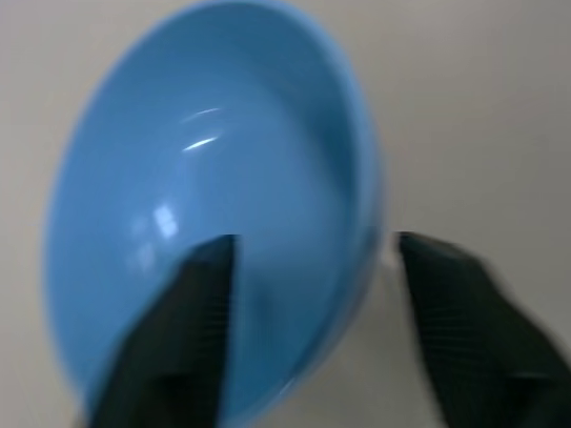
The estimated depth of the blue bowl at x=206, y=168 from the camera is 0.18 meters.
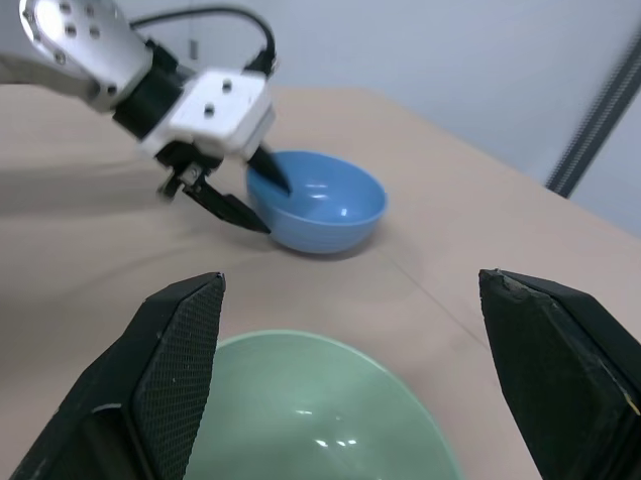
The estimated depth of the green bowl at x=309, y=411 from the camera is 0.22 meters.
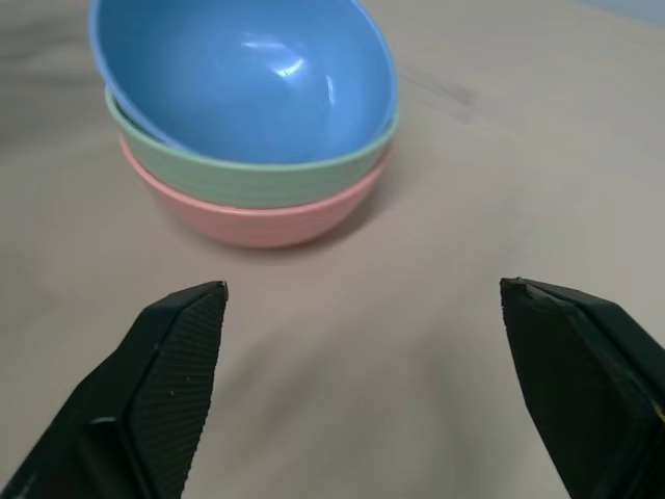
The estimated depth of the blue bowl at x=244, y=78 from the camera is 0.24 meters.
